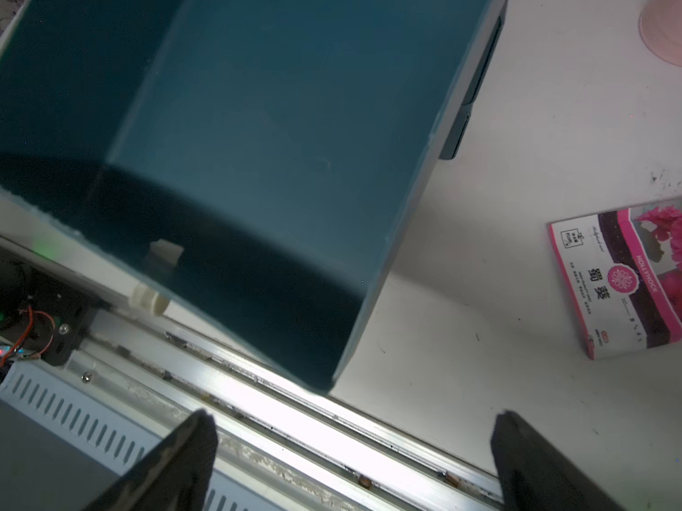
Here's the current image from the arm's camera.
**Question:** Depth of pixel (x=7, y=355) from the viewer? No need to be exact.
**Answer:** roughly 30 cm

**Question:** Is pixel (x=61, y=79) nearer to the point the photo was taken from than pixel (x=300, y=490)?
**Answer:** yes

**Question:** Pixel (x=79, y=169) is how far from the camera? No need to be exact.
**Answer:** roughly 17 cm

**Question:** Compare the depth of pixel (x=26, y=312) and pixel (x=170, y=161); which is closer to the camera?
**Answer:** pixel (x=170, y=161)

